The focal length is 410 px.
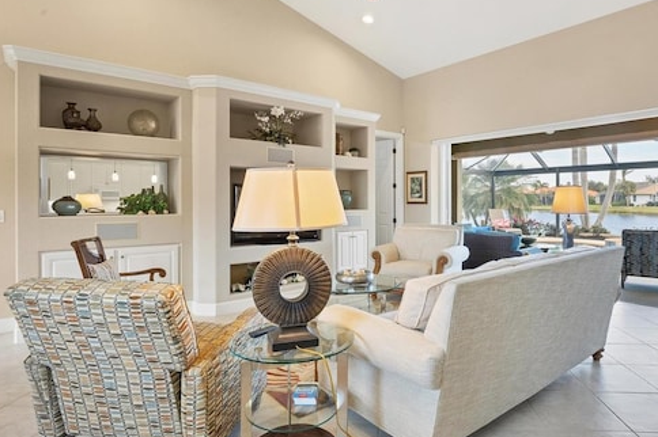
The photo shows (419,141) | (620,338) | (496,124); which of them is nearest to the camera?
(620,338)

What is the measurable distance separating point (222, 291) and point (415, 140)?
4215mm

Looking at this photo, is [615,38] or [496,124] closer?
[615,38]

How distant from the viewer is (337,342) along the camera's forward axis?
194 centimetres

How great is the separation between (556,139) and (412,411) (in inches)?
265

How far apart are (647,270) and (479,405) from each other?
497cm

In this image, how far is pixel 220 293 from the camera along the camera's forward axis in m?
4.76

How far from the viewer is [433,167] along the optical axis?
6.86 m

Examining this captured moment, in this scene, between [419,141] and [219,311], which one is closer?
[219,311]

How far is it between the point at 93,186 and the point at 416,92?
507 centimetres

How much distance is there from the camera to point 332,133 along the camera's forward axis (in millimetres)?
5578

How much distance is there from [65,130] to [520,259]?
13.9 ft

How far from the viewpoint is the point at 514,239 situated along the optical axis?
574cm

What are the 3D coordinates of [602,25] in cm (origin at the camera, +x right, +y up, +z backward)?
(331, 234, -454)

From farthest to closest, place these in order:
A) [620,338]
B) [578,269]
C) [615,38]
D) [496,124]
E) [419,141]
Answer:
[419,141]
[496,124]
[615,38]
[620,338]
[578,269]

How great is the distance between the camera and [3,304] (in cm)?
426

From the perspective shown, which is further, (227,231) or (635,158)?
(635,158)

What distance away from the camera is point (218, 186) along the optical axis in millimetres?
4717

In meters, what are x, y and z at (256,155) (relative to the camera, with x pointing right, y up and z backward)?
(-0.86, 0.77, -4.97)

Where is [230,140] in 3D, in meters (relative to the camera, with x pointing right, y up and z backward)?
(-1.12, 0.91, -4.77)

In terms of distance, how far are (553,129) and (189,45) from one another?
4.87 m

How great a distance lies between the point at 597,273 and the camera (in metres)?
2.56

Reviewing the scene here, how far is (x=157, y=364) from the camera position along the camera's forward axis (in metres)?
1.77
